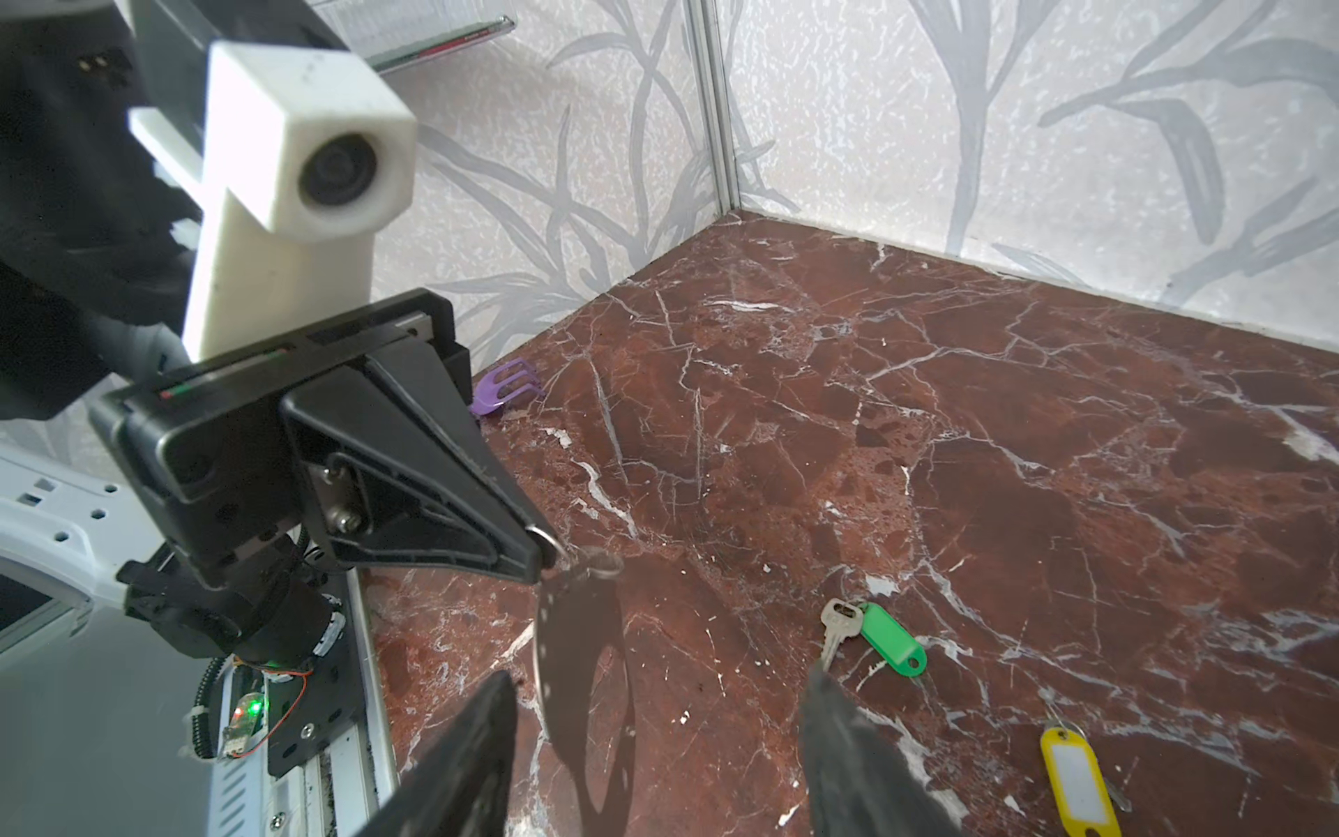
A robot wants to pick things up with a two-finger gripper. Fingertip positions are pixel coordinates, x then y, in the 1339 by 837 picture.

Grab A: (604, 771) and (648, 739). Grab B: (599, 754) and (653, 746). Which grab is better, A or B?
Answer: B

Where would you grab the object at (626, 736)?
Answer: [[602, 745], [651, 740]]

